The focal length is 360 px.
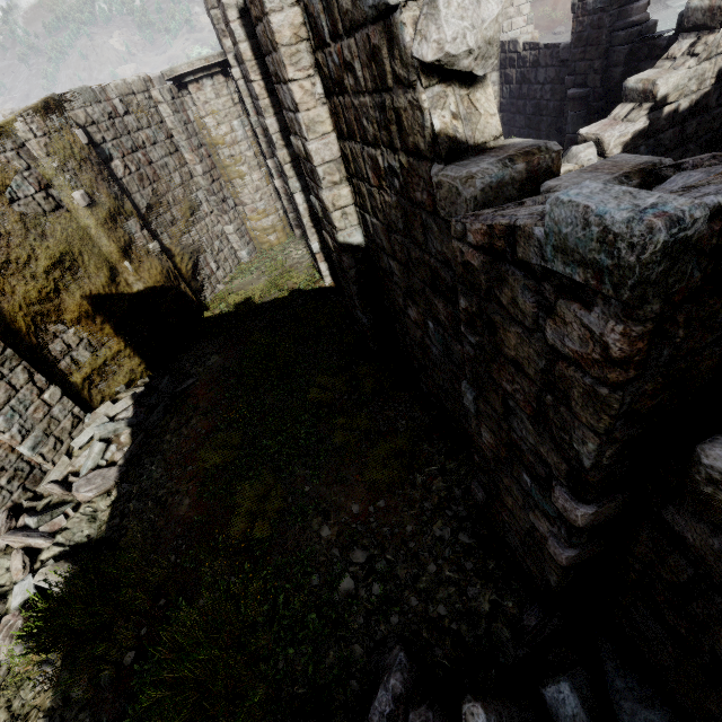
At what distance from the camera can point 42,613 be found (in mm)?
5289

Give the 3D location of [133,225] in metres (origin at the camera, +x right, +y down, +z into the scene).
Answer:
(-6.27, -3.75, 9.95)

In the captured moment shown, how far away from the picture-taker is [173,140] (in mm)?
11781

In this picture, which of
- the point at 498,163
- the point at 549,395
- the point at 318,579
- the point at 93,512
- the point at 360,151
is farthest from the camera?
the point at 93,512

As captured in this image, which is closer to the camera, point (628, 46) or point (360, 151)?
point (360, 151)

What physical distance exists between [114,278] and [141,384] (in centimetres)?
290

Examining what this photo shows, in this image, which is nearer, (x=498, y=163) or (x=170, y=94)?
(x=498, y=163)

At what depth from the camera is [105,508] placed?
7.20 metres

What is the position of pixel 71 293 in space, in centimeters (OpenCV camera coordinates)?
(-678, -157, 846)

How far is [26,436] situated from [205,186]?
9.57 metres

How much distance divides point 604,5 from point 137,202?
44.9ft

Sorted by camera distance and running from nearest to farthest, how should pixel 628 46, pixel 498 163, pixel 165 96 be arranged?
pixel 498 163 → pixel 628 46 → pixel 165 96

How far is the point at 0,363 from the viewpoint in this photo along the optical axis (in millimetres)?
7000

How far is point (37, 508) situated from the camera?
7.46m

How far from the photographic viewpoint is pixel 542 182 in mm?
2666

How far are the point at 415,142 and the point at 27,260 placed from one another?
29.0ft

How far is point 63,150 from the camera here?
826 centimetres

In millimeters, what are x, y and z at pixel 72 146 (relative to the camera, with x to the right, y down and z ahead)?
(-6756, -5037, 8461)

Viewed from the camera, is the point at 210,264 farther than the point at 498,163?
Yes

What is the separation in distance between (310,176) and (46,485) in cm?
793

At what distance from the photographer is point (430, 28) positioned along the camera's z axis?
237 cm

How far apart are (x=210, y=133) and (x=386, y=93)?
11.8 metres

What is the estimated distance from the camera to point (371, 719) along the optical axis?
3.57m
